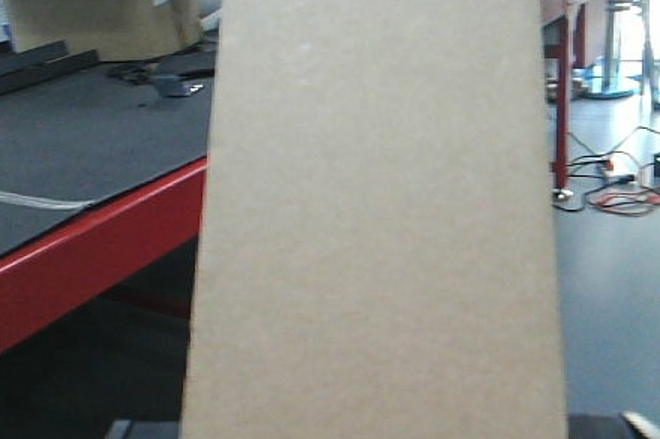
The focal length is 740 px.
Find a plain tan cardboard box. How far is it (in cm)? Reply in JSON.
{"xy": [375, 291], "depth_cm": 8.9}
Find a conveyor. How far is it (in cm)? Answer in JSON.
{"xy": [21, 170], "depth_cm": 128.9}
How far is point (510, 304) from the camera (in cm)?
8.9
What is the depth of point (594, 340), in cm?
198.5
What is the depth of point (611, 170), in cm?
300.8
